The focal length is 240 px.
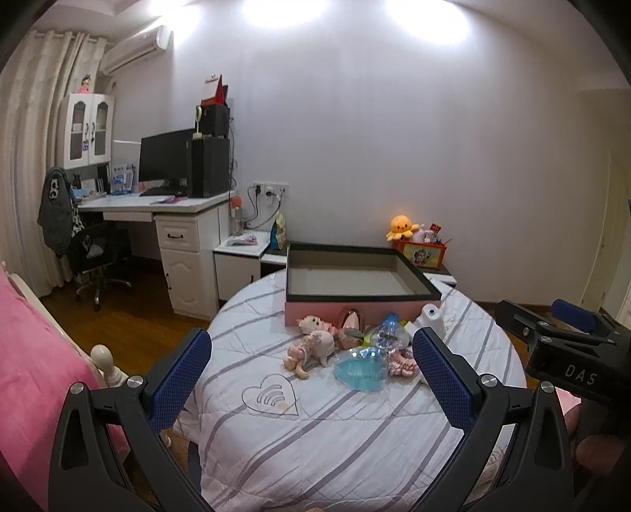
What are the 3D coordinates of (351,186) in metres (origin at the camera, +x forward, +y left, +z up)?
(1.521, -0.276, 0.470)

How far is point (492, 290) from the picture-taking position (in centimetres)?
163.8

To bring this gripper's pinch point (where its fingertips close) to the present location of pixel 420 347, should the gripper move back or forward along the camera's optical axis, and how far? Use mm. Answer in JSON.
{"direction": "back", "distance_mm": 31}

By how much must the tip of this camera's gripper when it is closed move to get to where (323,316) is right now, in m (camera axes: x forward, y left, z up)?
(0.259, -0.023, -0.060)

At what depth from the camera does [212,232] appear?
134.9 centimetres

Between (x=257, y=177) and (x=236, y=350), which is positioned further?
(x=257, y=177)

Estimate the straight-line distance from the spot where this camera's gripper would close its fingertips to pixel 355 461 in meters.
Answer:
0.181

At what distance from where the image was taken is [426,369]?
9.1 centimetres

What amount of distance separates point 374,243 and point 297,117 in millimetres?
1000

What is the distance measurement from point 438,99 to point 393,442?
1.804 m

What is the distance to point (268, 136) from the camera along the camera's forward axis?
1455mm

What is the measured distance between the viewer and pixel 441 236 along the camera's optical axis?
1554mm

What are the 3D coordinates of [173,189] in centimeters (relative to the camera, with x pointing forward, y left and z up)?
(147.6, 95.8, 49.0)

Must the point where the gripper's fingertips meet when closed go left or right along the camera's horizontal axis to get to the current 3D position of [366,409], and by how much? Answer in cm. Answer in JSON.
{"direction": "right", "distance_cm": 6.8}

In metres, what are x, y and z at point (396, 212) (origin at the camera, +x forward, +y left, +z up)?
(1.541, -0.581, 0.313)

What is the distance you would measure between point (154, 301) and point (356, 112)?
75.33 inches

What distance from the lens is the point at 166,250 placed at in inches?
48.75

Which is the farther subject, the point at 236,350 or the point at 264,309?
the point at 264,309

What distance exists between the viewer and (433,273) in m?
1.352

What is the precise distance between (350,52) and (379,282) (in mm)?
1571

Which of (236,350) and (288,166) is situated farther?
(288,166)

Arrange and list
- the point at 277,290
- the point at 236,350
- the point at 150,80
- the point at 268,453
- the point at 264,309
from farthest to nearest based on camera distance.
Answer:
1. the point at 150,80
2. the point at 277,290
3. the point at 264,309
4. the point at 236,350
5. the point at 268,453

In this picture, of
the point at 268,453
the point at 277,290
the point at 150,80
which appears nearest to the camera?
the point at 268,453

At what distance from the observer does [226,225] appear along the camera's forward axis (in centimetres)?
151.2

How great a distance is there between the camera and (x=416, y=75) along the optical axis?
1.169m

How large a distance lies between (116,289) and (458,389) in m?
2.231

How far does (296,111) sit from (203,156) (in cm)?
66.0
